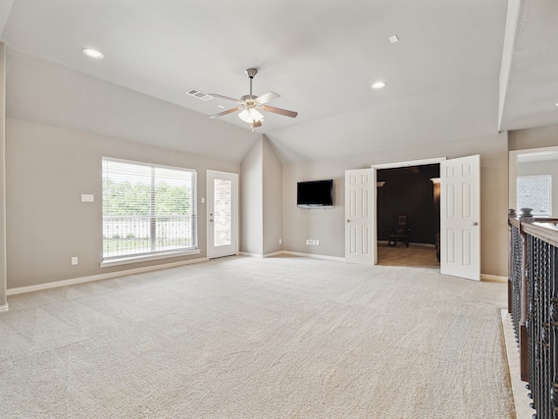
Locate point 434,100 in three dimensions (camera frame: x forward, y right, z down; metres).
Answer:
(4.28, 2.53, -1.76)

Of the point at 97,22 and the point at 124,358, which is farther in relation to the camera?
the point at 97,22

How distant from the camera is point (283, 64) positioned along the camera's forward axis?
3433 millimetres

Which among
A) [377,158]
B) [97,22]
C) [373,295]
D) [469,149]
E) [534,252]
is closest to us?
[534,252]

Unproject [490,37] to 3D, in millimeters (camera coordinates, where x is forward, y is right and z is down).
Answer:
(2783, 2247, -1817)

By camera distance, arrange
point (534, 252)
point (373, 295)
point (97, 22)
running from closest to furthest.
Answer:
point (534, 252) → point (97, 22) → point (373, 295)

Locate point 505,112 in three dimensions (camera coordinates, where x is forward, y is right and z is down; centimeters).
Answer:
(366, 316, -135)

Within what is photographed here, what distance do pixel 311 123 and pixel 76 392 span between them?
17.6 ft

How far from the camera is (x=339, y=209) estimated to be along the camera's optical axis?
253 inches

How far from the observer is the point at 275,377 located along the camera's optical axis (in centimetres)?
195

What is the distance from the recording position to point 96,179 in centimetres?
471

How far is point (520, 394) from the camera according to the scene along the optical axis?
165 cm

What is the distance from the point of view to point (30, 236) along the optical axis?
407 cm

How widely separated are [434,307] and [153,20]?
444cm

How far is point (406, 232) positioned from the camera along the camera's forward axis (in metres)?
8.63

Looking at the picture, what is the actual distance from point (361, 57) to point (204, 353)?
360cm

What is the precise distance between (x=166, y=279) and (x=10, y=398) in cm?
291

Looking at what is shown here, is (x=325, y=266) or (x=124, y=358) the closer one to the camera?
(x=124, y=358)

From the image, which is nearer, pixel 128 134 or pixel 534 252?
pixel 534 252

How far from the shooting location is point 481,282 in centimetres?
437

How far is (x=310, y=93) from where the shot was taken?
4324 millimetres

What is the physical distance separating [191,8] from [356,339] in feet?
11.3

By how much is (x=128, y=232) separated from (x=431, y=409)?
5237 millimetres
